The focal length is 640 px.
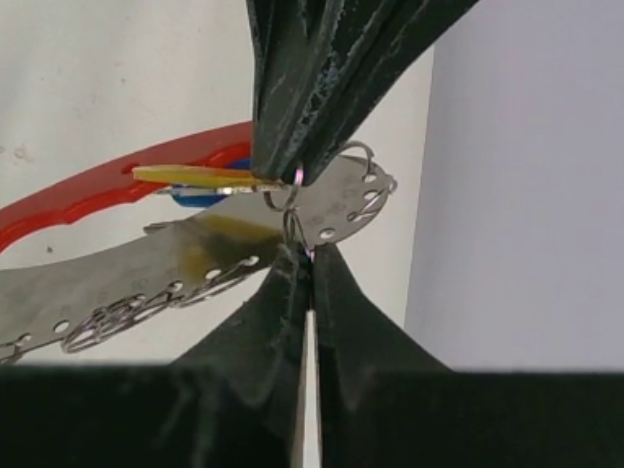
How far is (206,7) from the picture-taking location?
43.6cm

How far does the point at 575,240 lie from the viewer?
67.2cm

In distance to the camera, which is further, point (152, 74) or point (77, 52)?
point (152, 74)

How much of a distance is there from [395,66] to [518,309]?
608 mm

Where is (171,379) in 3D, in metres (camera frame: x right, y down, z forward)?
(-0.007, 0.008, 0.035)

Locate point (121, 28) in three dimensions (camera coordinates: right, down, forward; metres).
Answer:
(-0.116, -0.124, 0.376)

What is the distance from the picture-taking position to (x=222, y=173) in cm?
16.6

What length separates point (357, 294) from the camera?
110mm

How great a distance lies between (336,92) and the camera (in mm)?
129

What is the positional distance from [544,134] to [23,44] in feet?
1.87

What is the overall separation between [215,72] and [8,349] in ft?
1.02

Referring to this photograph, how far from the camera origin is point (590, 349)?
643 mm

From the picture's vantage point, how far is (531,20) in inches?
29.55

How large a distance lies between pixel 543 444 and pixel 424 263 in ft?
2.40

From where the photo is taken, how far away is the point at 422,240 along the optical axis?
761 mm

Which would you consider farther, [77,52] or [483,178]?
[483,178]

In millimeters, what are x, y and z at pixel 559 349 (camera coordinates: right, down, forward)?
(254, 118, 658)

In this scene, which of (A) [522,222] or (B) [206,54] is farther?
(A) [522,222]

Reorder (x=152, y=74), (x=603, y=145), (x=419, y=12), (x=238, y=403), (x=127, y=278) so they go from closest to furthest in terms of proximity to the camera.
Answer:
1. (x=238, y=403)
2. (x=419, y=12)
3. (x=127, y=278)
4. (x=152, y=74)
5. (x=603, y=145)

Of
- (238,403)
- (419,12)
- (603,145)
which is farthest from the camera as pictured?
(603,145)

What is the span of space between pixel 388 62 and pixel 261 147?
37mm

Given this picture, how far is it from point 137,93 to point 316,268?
0.30 m

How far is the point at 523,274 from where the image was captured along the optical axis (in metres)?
0.69
